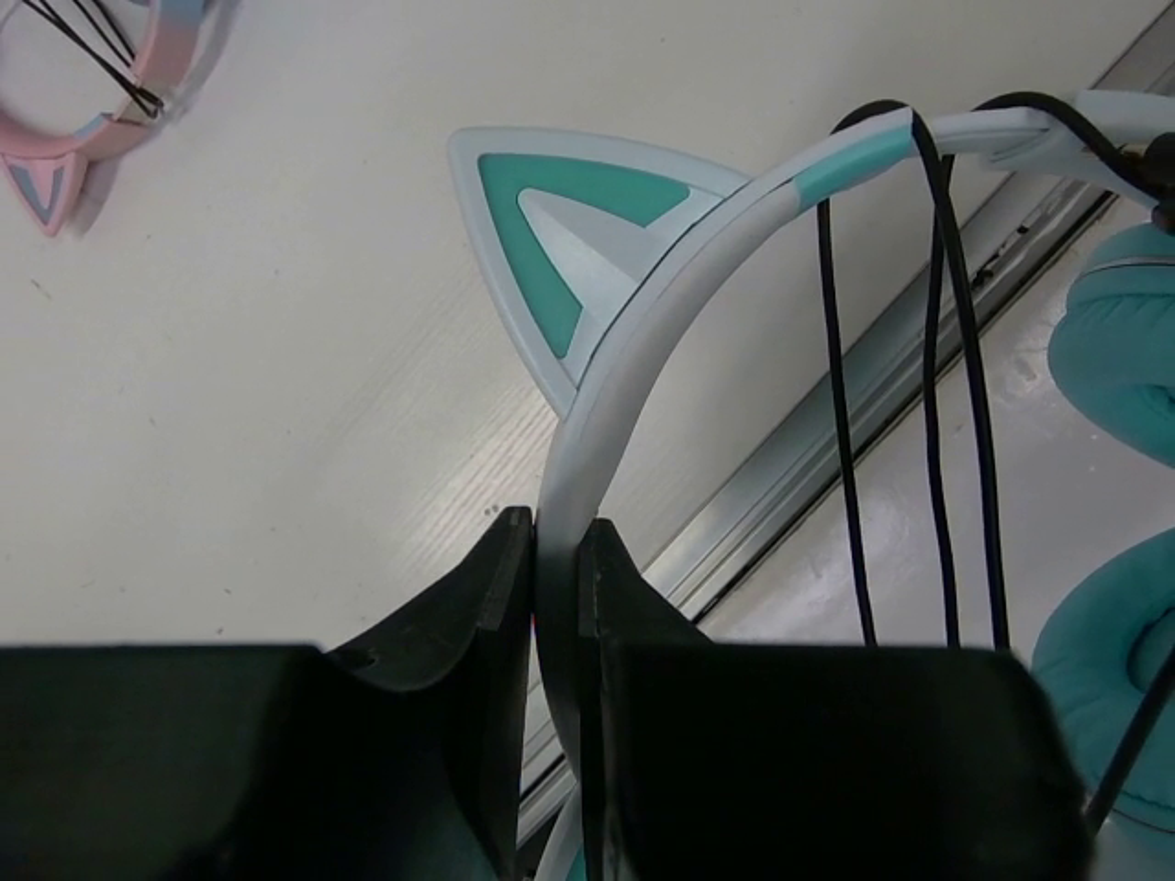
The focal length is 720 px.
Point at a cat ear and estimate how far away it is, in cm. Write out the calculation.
Location: (573, 215)
Edge pixels: (452, 141), (638, 285)
Span in pixels = sqrt((638 - 452)^2 + (285 - 141)^2) = 235 px
Actual span ≈ 4.1 cm
Distance from the camera = focal length * actual span / span in pixels = 720 * 4.1 / 235 = 12.6 cm
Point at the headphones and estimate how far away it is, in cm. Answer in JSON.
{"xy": [606, 239], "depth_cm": 12.5}
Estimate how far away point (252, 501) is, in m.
0.419
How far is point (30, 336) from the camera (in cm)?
42.6
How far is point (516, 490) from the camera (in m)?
0.396
